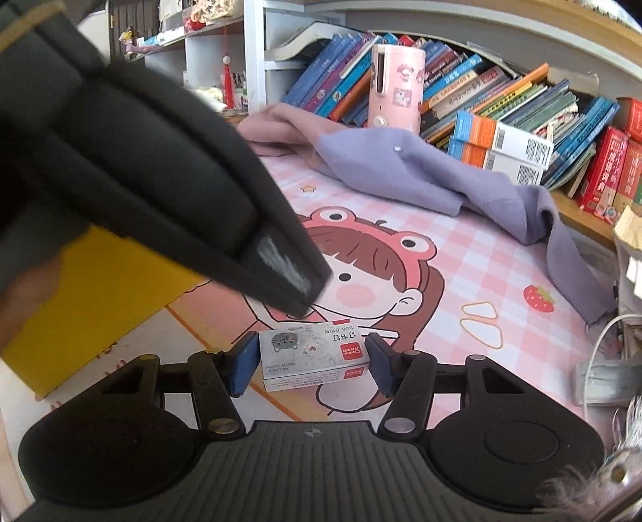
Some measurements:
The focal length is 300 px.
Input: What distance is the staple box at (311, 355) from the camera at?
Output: 134 millimetres
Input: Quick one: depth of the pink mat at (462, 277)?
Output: 248 millimetres
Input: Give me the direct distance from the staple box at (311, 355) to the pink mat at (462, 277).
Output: 181 millimetres
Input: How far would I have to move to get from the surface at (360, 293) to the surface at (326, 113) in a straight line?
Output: 459 millimetres
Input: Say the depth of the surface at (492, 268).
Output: 258 millimetres
